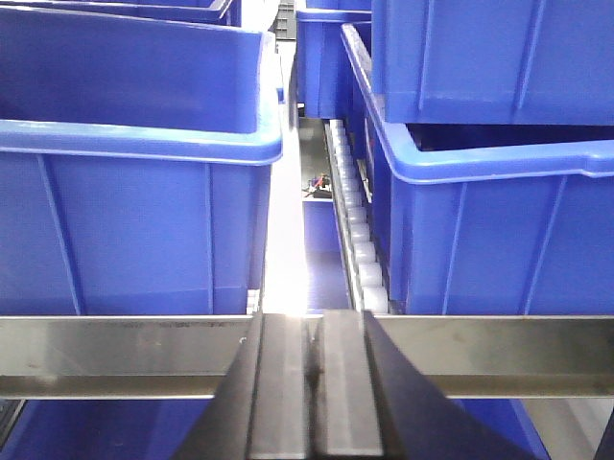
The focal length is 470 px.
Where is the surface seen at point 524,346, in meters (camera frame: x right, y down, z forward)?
(0.191, 0.116, 0.418)

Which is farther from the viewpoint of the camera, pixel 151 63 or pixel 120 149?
pixel 151 63

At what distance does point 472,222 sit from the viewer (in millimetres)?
338

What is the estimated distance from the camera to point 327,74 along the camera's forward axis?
2.460ft

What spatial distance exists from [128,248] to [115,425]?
0.671 m

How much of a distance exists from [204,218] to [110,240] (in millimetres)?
69

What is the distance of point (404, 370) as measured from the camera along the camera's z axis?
9.0 cm

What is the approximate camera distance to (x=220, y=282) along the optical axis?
0.367 m

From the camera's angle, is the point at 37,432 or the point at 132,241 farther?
the point at 37,432

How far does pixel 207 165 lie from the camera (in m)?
0.310

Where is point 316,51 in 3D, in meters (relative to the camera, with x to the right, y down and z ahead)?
(0.016, -0.253, 0.735)

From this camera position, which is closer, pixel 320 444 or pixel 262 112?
pixel 320 444

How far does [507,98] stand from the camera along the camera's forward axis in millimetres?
387

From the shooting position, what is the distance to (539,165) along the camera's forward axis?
30.4 cm

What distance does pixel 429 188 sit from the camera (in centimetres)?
32.8

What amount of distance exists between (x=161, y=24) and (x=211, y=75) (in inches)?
3.07

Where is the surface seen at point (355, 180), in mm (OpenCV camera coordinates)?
(66, -45, 630)

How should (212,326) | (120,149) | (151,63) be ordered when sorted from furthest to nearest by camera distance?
(151,63) > (212,326) > (120,149)

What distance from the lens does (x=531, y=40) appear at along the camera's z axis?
352mm

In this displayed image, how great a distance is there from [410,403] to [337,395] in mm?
14

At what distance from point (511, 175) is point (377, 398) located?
0.260 meters

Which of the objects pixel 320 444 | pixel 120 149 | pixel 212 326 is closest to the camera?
pixel 320 444

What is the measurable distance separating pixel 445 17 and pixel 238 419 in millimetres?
324
